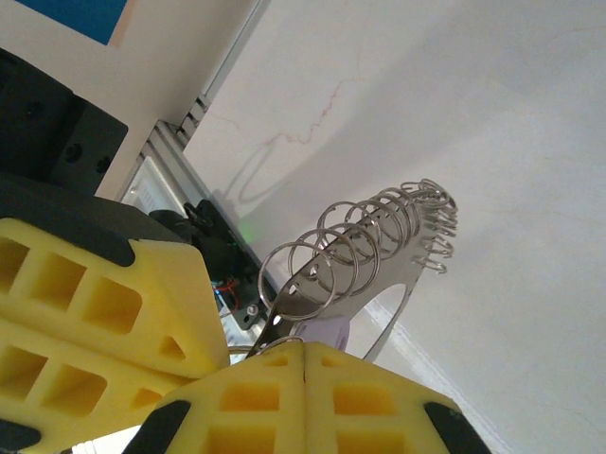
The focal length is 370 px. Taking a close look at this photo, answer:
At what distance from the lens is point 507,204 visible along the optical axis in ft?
1.051

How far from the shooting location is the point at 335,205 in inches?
16.16

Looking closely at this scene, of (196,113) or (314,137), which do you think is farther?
(196,113)

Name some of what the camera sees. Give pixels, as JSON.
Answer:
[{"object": "lilac-headed key", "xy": [327, 333]}]

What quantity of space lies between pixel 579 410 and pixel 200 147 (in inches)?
21.52

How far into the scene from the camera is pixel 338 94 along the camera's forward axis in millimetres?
439

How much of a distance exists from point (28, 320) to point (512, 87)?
1.243ft

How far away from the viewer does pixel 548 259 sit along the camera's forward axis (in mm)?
298

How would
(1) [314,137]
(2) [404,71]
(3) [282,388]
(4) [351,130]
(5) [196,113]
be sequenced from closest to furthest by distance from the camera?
(3) [282,388], (2) [404,71], (4) [351,130], (1) [314,137], (5) [196,113]

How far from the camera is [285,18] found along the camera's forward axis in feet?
1.663

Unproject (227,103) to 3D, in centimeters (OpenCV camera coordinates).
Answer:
(-11.0, -18.5, 55.7)

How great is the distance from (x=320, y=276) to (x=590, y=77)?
1.030 feet

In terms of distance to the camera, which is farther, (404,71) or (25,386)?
(404,71)

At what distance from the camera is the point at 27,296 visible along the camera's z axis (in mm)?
75

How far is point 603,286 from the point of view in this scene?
276 mm

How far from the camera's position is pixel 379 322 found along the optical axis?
377mm

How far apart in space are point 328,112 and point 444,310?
0.259 m

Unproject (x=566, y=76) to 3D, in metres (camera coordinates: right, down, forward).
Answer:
(0.219, -0.125, 0.304)
